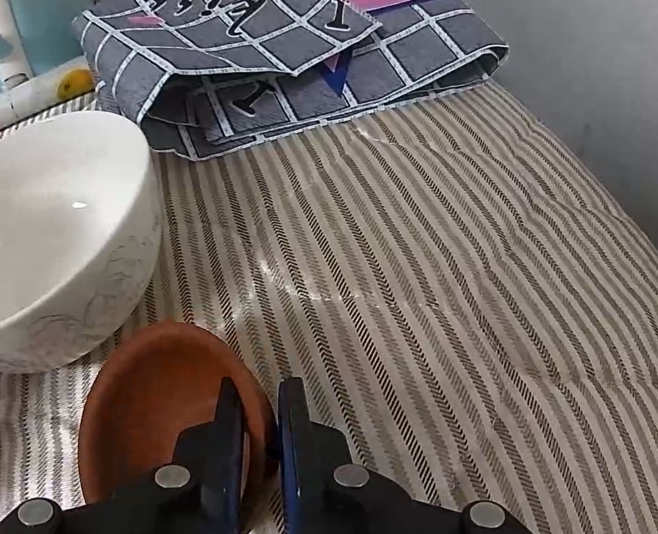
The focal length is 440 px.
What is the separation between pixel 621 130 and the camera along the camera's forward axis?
302 mm

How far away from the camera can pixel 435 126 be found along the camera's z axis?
9.74 inches

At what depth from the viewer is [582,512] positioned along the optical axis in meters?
0.119

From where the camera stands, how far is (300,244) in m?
0.192

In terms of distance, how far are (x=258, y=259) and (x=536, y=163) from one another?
164 mm

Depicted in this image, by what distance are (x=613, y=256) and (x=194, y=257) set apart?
7.97 inches

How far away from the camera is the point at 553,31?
1.076 ft

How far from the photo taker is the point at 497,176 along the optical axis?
220 millimetres

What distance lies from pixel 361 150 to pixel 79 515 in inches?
8.40

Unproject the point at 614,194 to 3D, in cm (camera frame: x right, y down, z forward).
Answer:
(26.2, -6.6, 33.7)

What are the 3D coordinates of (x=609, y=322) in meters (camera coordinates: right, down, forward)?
(0.124, 0.022, 0.164)

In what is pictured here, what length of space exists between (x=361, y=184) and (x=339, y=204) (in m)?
0.018

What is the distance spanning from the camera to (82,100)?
0.295 metres

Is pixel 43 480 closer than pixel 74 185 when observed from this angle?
Yes

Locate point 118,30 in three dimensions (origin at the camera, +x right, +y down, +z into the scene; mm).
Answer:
(-124, -149, 222)

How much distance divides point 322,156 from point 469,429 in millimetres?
154

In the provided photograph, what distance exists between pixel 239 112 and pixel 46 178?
0.113 meters

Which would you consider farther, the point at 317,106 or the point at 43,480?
the point at 317,106

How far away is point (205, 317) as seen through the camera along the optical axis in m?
0.171

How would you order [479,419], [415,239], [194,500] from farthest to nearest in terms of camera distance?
1. [415,239]
2. [479,419]
3. [194,500]

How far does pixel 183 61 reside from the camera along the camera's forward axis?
0.198 meters

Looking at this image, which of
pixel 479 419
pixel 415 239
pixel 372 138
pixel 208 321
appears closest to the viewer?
pixel 479 419

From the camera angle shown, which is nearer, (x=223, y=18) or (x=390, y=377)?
(x=390, y=377)
